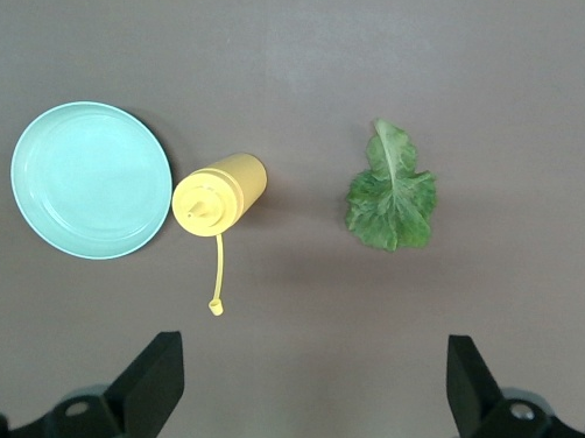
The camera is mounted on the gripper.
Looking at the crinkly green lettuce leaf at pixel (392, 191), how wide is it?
About 0.110 m across.

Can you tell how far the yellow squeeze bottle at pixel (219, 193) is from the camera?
Depth: 0.416 m.

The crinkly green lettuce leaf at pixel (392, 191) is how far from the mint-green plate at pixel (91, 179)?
0.383 m

